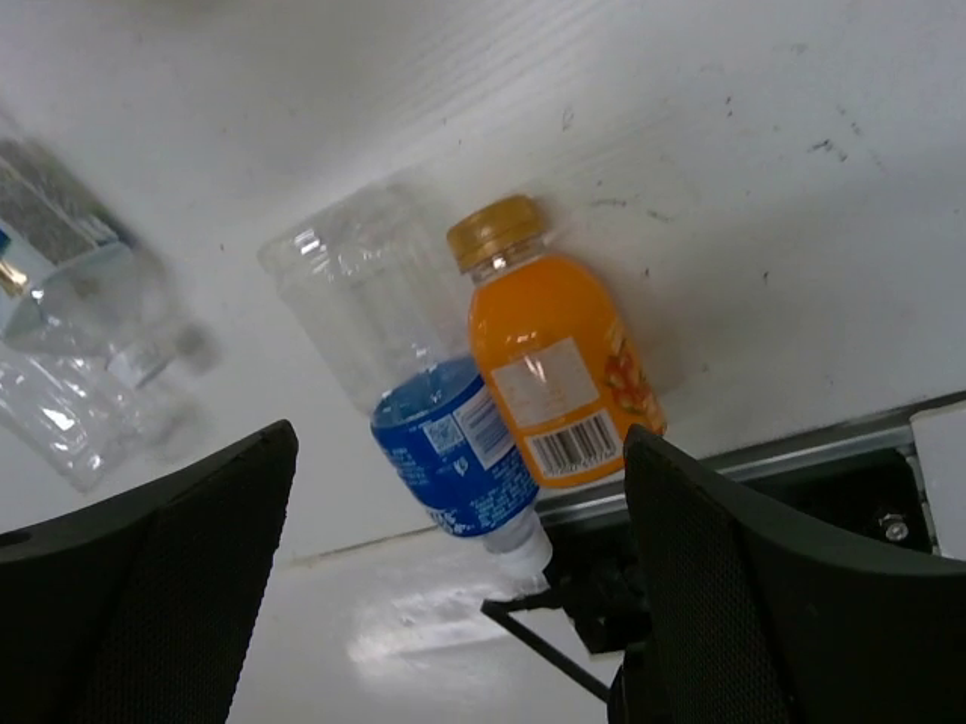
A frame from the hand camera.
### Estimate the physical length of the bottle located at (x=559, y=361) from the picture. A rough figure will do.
Somewhere around 12 centimeters.

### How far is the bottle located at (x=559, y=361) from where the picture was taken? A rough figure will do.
23 centimeters or so.

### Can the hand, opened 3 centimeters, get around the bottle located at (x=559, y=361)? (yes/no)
no

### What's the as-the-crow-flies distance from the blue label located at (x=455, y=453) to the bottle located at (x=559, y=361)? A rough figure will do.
They're about 7 centimeters apart.

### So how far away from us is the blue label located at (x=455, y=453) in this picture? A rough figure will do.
The depth is 27 centimeters.

